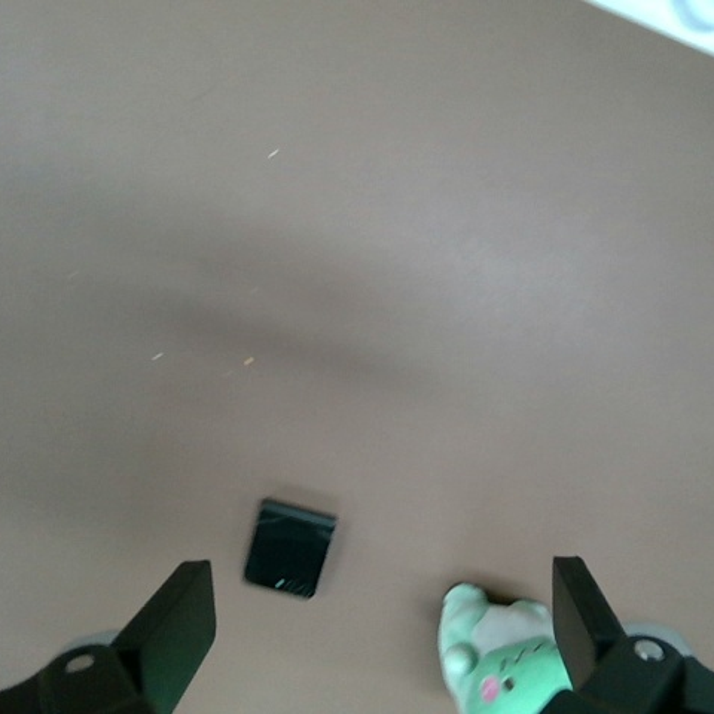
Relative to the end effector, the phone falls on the left.
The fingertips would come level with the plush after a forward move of 0.24 m.
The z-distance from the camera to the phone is 0.54 m.
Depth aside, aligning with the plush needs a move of 0.08 m right and 0.20 m down.
